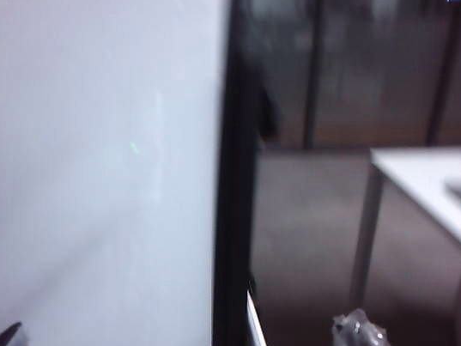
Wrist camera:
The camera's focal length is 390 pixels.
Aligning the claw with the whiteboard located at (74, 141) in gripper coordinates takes 125 millimetres to the left and 76 millimetres down.
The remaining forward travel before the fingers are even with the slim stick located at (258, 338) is 226 millimetres.
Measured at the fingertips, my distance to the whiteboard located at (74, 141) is 290 millimetres.
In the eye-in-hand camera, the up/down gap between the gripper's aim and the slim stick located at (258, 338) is 316 millimetres down.
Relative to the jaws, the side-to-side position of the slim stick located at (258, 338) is 53 millimetres to the right.
